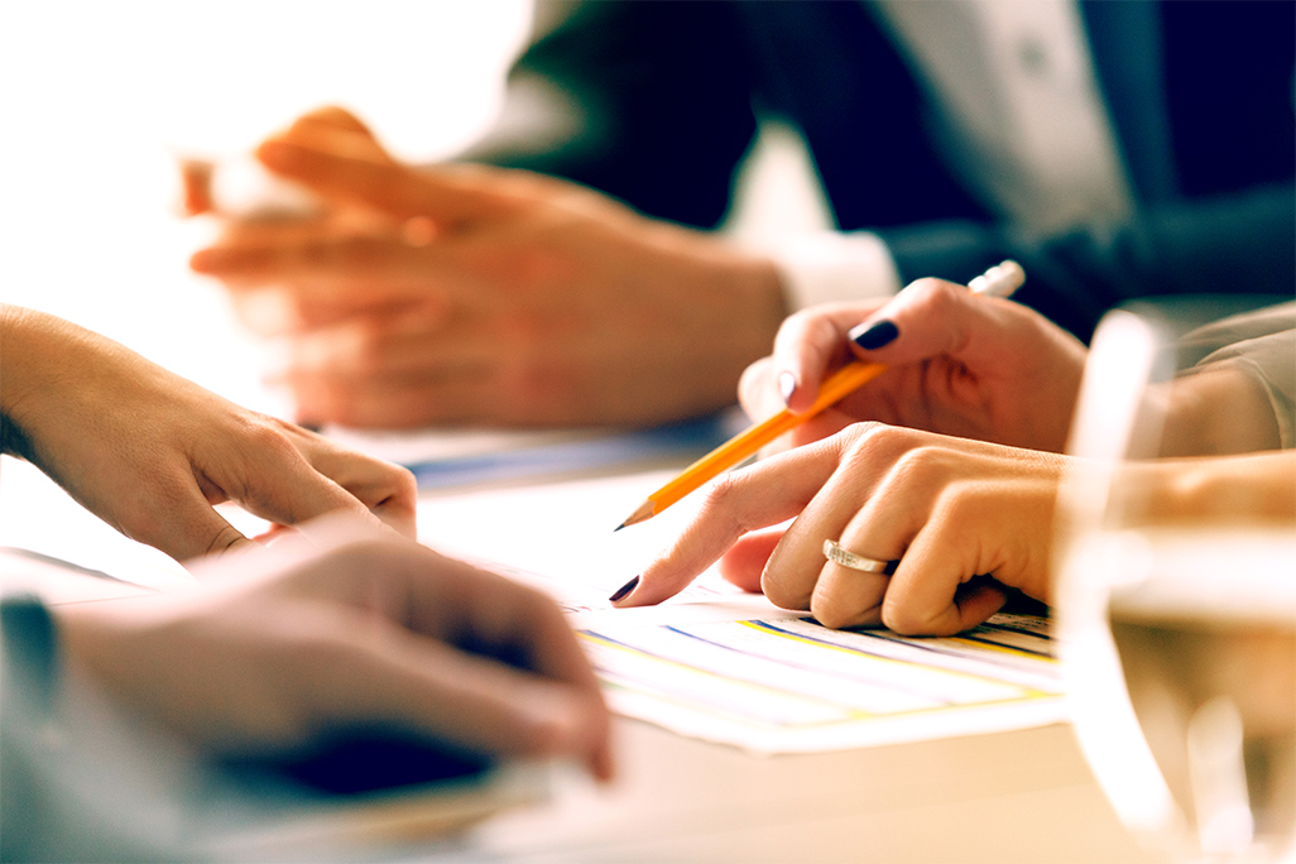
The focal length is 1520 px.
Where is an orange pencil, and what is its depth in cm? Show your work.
Pixel: (790, 420)
Endpoints: (614, 528), (1018, 268)
Size in pixels = √((1018 - 614)² + (528 - 268)²) = 480 px
True size ≈ 17.0 cm
Depth = focal length × true size / size in pixels = 1520 × 17.0 / 480 = 53.8 cm
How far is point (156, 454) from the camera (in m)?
0.476
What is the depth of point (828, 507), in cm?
45.8
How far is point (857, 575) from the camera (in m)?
0.448
